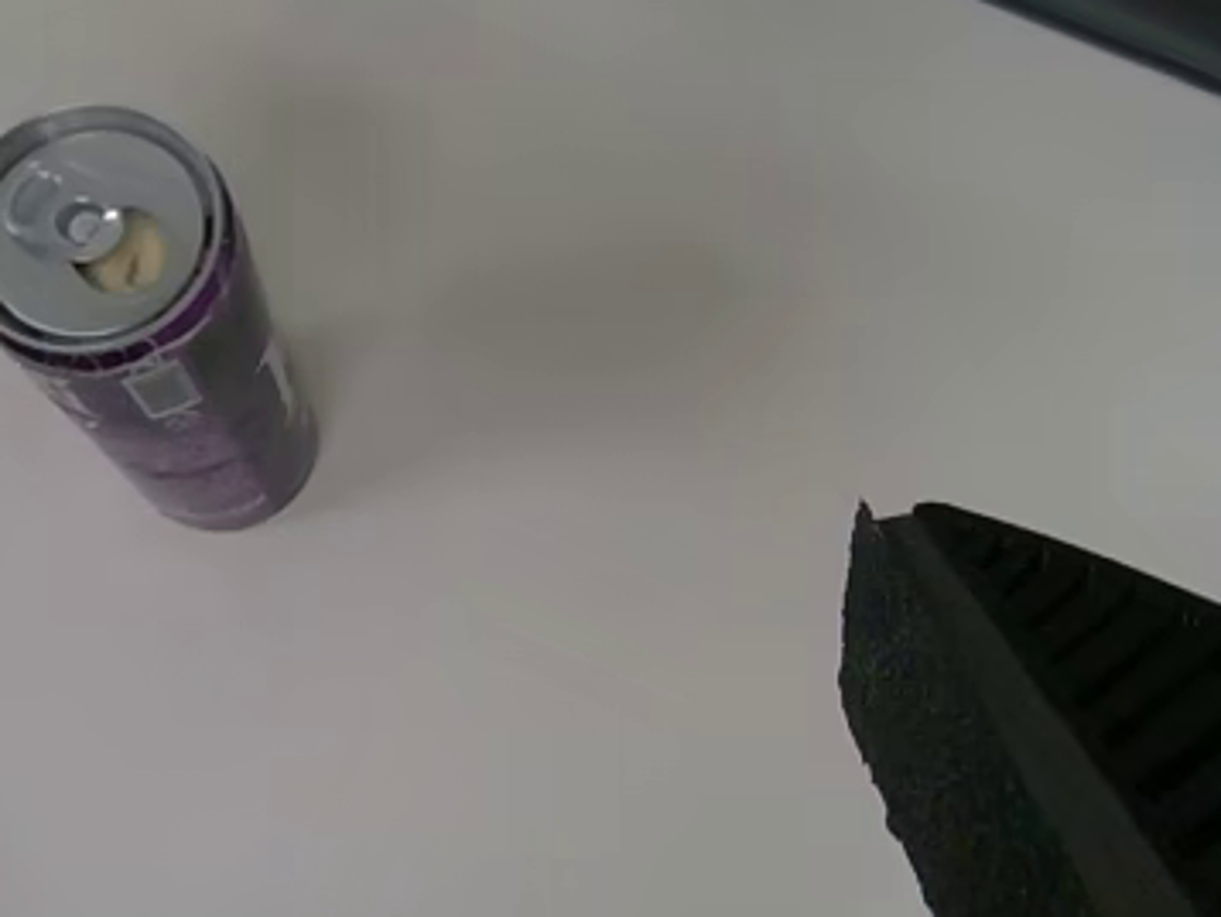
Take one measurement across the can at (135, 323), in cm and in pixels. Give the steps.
Physical size: about 5.1 cm
Edge pixels: (25, 366), (258, 277)
Size in pixels = sqrt((258 - 25)^2 + (366 - 277)^2) = 249 px
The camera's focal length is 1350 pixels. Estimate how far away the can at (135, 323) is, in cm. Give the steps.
Distance = focal length * physical size / size in pixels = 1350 * 5.1 / 249 = 27.7 cm
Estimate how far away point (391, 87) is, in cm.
44.7
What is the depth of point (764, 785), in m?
0.386
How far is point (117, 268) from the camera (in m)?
0.264
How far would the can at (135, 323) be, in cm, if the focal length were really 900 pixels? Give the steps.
Distance = focal length * physical size / size in pixels = 900 * 5.1 / 249 = 18.4 cm
